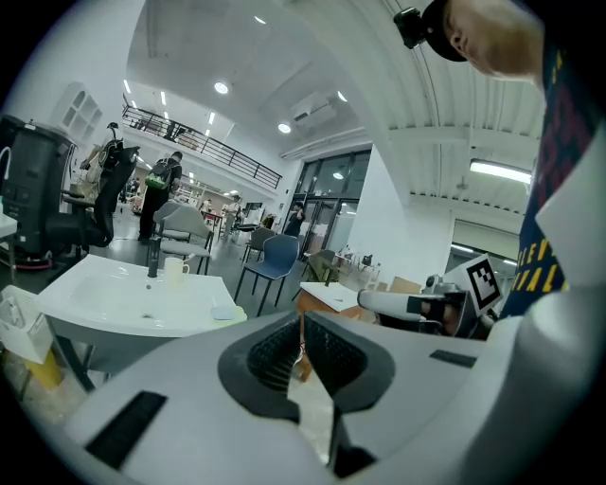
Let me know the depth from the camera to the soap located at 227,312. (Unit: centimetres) ~48cm
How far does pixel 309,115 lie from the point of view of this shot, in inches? ~145in
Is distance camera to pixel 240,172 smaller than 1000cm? yes
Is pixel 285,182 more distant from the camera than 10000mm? no
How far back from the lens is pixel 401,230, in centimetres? ~285cm
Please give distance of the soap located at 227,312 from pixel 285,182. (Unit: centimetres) ~666cm
